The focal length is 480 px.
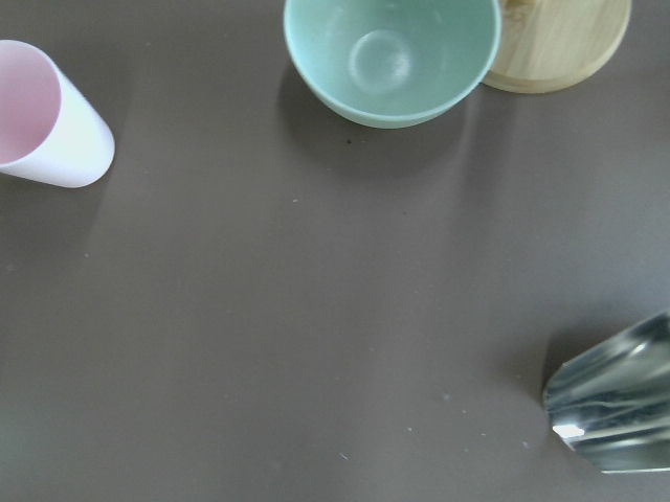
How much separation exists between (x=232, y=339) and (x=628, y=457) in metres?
0.263

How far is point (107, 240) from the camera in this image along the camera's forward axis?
34.3 centimetres

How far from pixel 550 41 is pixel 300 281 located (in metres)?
0.247

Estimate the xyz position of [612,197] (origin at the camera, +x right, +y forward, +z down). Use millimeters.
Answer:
(193, 338, -37)

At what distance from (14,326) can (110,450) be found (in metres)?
0.110

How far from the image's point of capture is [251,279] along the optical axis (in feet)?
1.103

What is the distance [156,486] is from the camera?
318 millimetres

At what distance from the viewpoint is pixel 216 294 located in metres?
0.335

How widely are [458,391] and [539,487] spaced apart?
0.079 m

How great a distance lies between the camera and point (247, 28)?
36.3 cm

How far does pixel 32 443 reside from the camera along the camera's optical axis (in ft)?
1.063

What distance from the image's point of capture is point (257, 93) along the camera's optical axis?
356 mm

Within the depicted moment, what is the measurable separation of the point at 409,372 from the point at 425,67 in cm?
21.3

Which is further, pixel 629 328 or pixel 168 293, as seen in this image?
pixel 168 293

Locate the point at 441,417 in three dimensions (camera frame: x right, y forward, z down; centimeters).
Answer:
(6.9, 32.0, 11.1)

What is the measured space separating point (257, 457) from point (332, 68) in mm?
269

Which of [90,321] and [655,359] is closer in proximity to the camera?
[655,359]

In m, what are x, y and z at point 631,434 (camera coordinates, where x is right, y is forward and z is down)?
(0.184, 0.300, 0.115)

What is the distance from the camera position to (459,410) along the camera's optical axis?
32.0 centimetres

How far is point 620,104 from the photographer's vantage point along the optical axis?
1.141 feet
